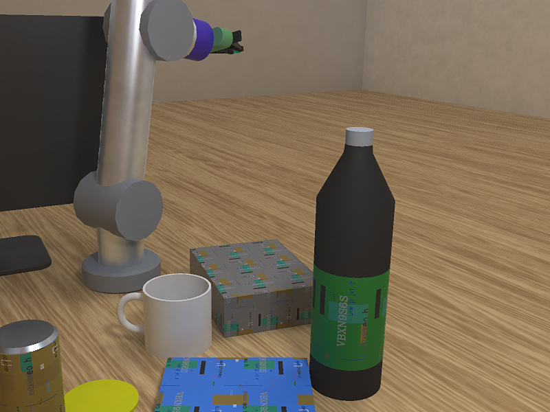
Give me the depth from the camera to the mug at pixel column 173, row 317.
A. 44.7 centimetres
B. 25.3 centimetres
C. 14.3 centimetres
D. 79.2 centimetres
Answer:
D. 79.2 centimetres
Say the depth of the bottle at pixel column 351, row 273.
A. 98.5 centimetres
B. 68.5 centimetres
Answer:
B. 68.5 centimetres
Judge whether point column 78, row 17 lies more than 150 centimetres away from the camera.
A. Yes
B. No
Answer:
B. No
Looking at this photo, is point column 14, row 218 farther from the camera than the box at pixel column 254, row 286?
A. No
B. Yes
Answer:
B. Yes
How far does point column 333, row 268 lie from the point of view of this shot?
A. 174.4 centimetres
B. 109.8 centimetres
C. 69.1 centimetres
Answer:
C. 69.1 centimetres
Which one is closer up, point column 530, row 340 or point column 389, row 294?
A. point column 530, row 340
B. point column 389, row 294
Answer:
A. point column 530, row 340
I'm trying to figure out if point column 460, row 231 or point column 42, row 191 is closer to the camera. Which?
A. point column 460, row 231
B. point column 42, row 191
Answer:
B. point column 42, row 191
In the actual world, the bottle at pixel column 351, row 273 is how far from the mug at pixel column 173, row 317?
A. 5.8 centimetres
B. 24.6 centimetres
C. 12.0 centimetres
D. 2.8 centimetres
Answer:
B. 24.6 centimetres
